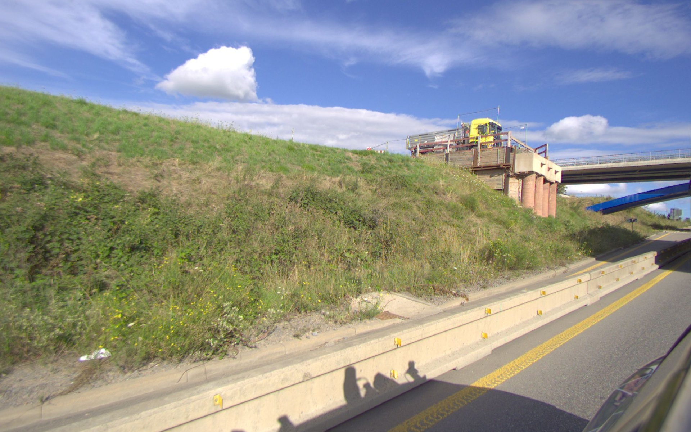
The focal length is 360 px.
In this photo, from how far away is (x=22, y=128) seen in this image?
11135mm

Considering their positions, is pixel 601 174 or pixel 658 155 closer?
pixel 658 155

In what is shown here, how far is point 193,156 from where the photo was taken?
1398cm

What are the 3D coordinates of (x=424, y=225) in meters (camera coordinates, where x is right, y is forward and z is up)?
(2.96, 12.73, -0.48)

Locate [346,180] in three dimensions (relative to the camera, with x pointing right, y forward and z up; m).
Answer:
(0.26, 17.38, 1.46)

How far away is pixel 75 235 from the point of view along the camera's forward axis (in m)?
5.99

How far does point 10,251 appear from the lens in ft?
16.5

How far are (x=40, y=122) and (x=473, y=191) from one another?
66.9 feet

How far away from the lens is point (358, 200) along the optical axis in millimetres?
15872

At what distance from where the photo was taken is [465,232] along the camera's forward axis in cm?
1514

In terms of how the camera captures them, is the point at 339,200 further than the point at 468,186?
No

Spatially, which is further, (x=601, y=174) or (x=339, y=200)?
(x=601, y=174)

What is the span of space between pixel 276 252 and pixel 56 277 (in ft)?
10.8

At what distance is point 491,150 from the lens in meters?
26.6

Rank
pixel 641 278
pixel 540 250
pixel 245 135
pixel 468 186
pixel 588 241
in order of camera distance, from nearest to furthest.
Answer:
pixel 641 278 → pixel 540 250 → pixel 588 241 → pixel 245 135 → pixel 468 186

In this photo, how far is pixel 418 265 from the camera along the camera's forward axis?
774 centimetres

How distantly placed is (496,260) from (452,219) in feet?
25.0

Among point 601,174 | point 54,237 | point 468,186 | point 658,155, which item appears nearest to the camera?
point 54,237

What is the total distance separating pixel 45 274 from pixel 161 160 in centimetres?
780

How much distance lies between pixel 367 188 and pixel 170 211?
10.7m

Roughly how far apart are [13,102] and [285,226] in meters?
11.9

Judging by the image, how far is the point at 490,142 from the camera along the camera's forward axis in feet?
93.6

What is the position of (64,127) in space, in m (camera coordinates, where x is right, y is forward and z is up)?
(-9.55, 12.37, 2.81)
